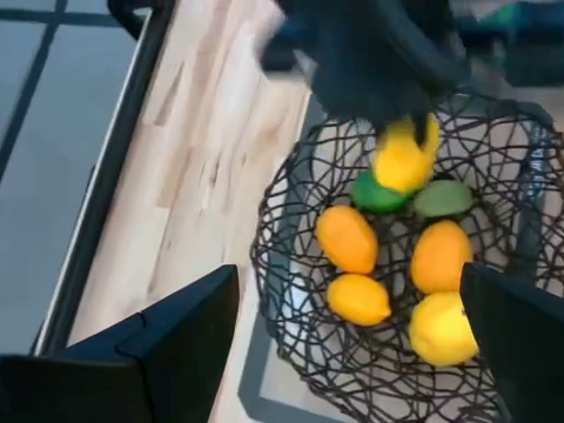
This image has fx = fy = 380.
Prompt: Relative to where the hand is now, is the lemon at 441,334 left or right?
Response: right

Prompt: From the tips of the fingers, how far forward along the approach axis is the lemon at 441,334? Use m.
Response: 0.187 m

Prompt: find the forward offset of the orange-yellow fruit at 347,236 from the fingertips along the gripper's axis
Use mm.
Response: 268 mm

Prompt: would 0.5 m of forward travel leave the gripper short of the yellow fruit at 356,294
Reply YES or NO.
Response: NO

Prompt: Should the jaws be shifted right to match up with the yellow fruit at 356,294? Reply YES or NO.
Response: YES

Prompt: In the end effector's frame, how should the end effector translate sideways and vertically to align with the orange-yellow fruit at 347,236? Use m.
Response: right 0.022 m and down 0.100 m

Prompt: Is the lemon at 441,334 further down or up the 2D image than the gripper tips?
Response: down

